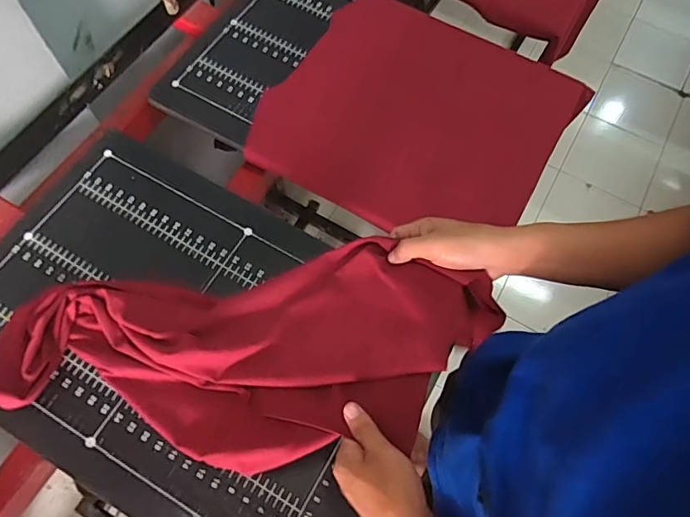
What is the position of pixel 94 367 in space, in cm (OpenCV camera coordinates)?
(-31.0, 13.6, 61.2)

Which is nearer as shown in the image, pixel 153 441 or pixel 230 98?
pixel 153 441

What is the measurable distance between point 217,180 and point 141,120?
390 mm

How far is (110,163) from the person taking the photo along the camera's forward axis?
2.419 ft

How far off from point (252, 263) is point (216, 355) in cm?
15.1

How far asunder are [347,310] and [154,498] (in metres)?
0.309

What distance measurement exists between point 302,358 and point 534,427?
0.808ft

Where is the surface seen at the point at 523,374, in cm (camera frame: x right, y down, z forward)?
(15.6, 10.2, 42.8)

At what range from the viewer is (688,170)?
195.3cm

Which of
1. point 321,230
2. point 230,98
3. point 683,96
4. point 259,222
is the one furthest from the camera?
point 683,96

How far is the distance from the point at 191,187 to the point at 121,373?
10.64 inches

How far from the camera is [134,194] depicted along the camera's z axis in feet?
2.349

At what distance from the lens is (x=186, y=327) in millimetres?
615

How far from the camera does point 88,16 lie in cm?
87.3

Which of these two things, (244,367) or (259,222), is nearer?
(244,367)

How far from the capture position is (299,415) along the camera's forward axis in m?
0.503

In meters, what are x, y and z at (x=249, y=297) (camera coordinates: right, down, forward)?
(-0.120, 0.050, 0.621)

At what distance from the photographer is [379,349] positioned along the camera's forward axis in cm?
47.5

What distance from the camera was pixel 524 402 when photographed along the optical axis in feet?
1.347

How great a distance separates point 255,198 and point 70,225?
0.895 ft

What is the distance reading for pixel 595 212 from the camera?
1.729m

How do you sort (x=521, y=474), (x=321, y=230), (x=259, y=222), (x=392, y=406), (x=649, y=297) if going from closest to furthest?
(x=649, y=297)
(x=521, y=474)
(x=392, y=406)
(x=259, y=222)
(x=321, y=230)
